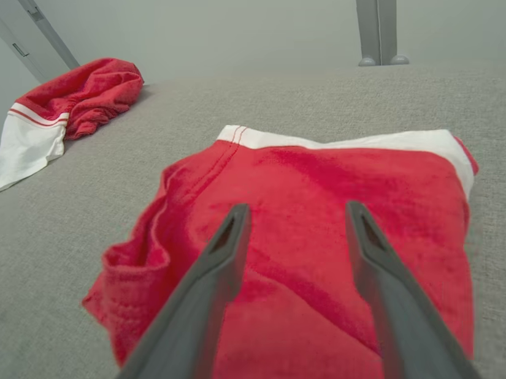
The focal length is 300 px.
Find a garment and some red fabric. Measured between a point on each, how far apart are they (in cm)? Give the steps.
Garment: at (299, 189), depth ≈ 16.3 cm
Red fabric: at (94, 92), depth ≈ 43.9 cm
Difference in the image plane ≈ 32.2 cm
Depth difference = 43.9 - 16.3 = 27.6 cm
Distance = √(difference in the image plane² + depth difference²) = √(32.2² + 27.6²) = 42.4 cm
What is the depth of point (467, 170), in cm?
14.7
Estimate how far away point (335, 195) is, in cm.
15.5
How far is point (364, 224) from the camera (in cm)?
9.5
